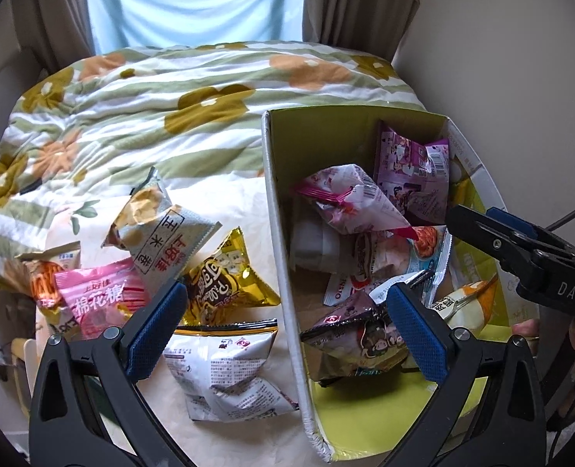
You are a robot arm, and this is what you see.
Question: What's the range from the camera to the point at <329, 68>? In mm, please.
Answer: Close to 731 mm.

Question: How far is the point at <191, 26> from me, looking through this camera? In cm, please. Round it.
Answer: Approximately 87 cm.

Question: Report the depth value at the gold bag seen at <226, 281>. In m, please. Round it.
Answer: Around 0.21 m.

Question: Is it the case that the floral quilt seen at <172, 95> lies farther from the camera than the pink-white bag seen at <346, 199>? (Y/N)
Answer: Y

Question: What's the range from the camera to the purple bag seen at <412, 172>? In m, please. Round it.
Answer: Its depth is about 0.24 m.

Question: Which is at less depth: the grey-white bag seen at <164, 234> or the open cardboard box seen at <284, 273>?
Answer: The open cardboard box is closer.

